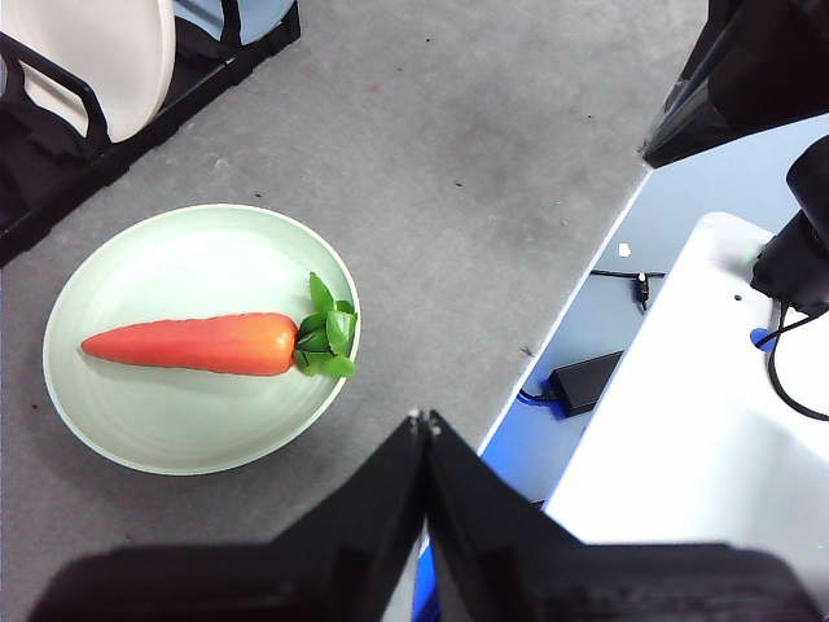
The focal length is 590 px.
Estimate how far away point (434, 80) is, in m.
0.557
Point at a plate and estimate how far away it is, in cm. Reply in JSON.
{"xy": [205, 259], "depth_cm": 43.5}
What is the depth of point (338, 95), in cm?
53.7
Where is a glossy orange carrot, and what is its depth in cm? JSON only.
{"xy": [251, 344], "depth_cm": 37.0}
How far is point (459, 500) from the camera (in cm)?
9.0
